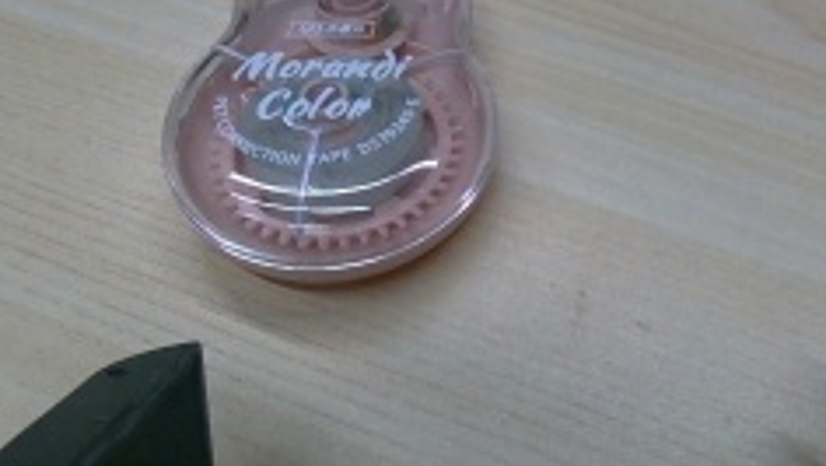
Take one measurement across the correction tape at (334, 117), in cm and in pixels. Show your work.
Real size ≈ 4.8 cm
Edges: (229, 34), (482, 184)
Size in the image = √((482 − 229)² + (184 − 34)²) = 294 px
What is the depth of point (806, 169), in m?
0.13
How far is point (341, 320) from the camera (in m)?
0.12
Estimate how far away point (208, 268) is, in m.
0.12
